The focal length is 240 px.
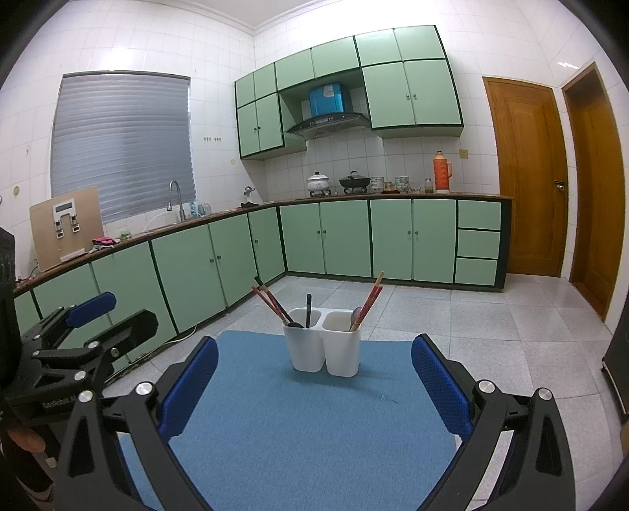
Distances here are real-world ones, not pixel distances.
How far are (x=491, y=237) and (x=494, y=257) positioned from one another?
0.545 feet

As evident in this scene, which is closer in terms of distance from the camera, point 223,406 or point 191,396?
point 191,396

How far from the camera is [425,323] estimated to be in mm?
1435

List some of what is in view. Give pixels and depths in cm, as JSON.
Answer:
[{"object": "white two-compartment utensil holder", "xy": [323, 348], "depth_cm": 46.3}, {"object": "blue mat", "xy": [311, 417], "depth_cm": 36.7}]

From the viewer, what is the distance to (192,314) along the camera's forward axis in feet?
5.19

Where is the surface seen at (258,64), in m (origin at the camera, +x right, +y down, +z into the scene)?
(-0.789, -2.850, 2.416)

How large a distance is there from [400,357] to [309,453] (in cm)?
29.4

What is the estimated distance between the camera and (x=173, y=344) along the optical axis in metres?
1.45

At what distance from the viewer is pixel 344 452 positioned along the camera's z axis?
289mm

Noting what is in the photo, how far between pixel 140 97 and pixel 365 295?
2720 mm

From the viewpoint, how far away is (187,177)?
1973 millimetres

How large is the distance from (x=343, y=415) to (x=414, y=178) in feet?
7.63

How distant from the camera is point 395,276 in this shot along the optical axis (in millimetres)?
2039

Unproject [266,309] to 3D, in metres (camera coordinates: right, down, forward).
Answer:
(-0.386, 0.332, 1.898)

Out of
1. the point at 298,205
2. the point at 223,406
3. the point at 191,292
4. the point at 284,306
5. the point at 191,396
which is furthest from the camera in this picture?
the point at 298,205

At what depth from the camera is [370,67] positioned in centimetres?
154.1

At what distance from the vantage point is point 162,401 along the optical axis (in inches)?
2.59
